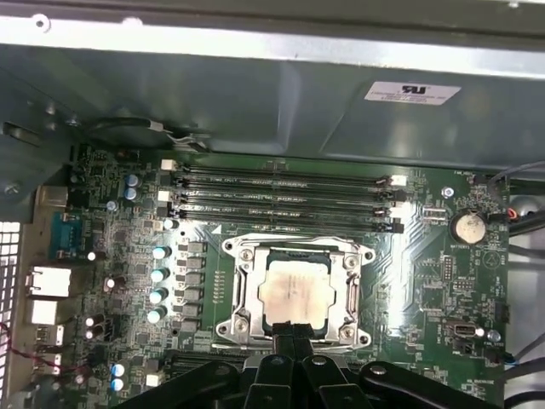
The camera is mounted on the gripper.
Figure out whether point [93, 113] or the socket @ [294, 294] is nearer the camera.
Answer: point [93, 113]
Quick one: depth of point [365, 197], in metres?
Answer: 0.23
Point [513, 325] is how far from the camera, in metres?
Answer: 0.24
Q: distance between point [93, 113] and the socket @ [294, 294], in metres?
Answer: 0.16
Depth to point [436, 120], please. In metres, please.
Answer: 0.15
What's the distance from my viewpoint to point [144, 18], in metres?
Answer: 0.08
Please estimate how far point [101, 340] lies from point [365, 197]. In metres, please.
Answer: 0.21
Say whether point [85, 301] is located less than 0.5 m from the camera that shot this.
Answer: yes
